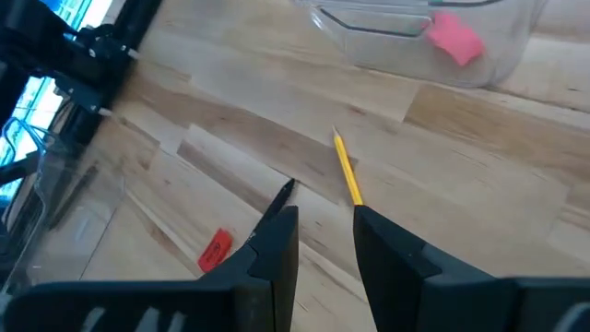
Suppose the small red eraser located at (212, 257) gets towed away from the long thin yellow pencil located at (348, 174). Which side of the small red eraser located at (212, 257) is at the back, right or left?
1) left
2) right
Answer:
2
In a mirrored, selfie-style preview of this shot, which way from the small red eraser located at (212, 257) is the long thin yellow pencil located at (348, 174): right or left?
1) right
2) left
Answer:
2
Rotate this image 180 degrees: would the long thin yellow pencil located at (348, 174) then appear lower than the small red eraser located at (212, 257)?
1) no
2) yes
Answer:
2
